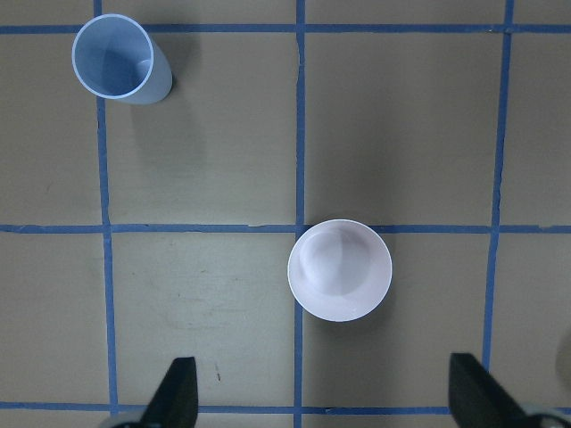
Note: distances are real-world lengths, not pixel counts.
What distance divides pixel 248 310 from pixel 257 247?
0.271 feet

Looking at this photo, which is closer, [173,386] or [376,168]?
[173,386]

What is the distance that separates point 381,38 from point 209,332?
1.368 feet

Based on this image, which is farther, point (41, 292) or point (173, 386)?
point (41, 292)

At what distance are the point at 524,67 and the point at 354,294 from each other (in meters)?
0.338

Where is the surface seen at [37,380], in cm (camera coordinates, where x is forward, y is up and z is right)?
(53.6, -21.8, -33.0)

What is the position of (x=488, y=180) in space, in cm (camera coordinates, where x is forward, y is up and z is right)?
(50.2, 4.0, 24.2)

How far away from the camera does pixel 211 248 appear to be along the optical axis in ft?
1.690

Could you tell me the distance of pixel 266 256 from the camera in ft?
1.692

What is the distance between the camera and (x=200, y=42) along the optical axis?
489 millimetres

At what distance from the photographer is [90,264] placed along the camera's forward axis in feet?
1.703

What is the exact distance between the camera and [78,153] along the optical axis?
50.4 cm

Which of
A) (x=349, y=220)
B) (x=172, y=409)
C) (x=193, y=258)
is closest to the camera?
(x=172, y=409)

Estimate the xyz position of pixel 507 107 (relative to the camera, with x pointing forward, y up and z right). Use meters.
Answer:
(0.492, 0.127, 0.260)

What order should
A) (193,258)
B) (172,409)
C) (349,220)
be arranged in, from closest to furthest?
(172,409)
(349,220)
(193,258)

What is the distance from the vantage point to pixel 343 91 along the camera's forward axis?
49.3 centimetres

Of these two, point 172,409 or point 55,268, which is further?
point 55,268

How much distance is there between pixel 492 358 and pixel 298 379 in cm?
25.1

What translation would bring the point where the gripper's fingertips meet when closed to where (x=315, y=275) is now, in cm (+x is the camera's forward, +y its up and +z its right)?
(35.5, -2.0, 2.1)

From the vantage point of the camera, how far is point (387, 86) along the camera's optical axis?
0.491 m

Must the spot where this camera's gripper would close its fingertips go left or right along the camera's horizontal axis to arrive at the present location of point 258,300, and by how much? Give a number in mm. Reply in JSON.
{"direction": "left", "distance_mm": 51}

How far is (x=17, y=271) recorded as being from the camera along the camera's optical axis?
521 millimetres

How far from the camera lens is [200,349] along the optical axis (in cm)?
53.0

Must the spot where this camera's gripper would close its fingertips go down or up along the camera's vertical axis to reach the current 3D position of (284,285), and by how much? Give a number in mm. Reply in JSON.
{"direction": "down", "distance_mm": 33}

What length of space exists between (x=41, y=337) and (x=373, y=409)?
1.440 ft

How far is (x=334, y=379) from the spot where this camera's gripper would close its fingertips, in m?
0.406

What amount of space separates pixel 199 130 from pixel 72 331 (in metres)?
0.305
